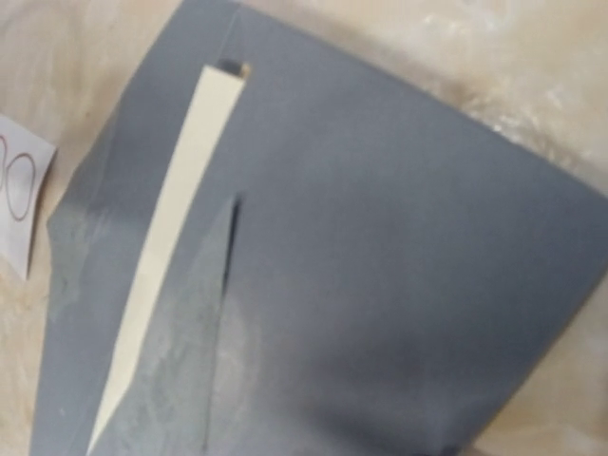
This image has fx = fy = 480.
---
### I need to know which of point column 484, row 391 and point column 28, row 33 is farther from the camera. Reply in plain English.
Probably point column 28, row 33.

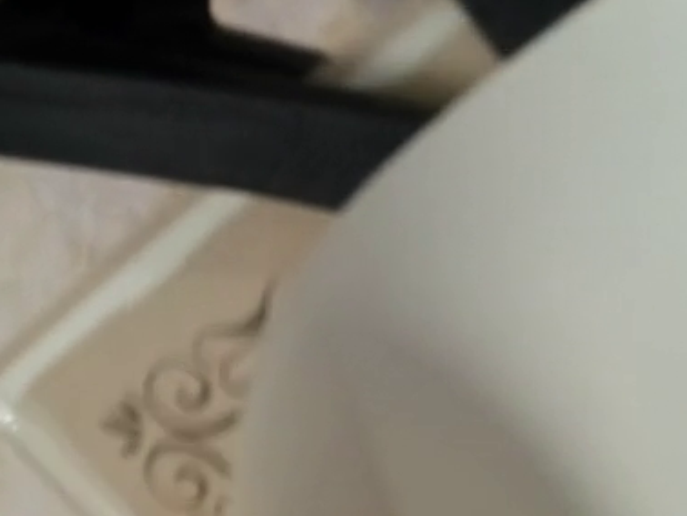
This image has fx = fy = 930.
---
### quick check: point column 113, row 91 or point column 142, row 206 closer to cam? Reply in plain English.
It's point column 113, row 91.

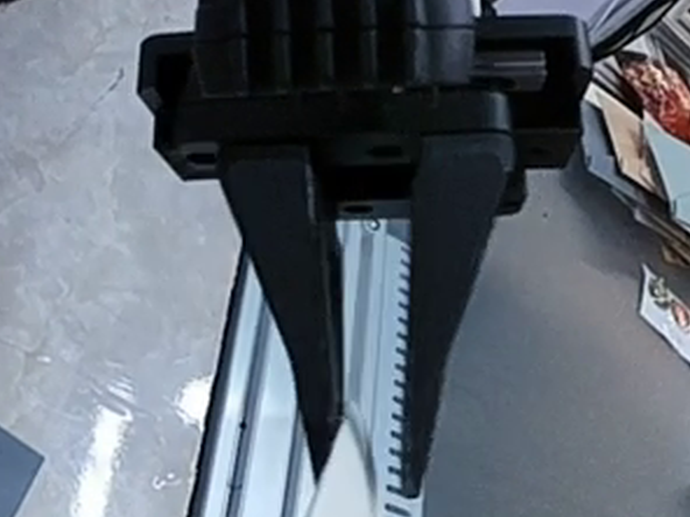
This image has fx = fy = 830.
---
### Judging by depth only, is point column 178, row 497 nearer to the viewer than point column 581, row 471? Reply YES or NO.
YES

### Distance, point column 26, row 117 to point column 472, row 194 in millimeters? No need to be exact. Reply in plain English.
Best guess: 300 millimetres.

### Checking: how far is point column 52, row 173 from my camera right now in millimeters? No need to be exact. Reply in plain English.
Looks like 390 millimetres.

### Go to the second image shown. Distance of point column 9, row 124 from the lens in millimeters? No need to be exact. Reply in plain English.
It's 78 millimetres away.

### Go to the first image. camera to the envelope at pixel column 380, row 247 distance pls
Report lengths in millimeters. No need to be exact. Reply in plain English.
Maybe 109 millimetres.

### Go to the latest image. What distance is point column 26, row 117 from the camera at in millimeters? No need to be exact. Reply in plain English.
Close to 395 millimetres.

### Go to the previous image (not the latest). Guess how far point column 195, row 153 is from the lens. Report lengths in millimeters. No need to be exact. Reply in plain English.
I'd say 78 millimetres.

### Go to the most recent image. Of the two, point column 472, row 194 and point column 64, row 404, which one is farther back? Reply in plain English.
Point column 64, row 404, I'd say.

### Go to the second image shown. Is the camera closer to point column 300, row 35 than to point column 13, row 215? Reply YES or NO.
YES

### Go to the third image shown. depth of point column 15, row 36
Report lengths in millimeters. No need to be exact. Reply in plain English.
About 412 millimetres.

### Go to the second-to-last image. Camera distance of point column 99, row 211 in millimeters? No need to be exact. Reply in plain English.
It's roughly 214 millimetres from the lens.

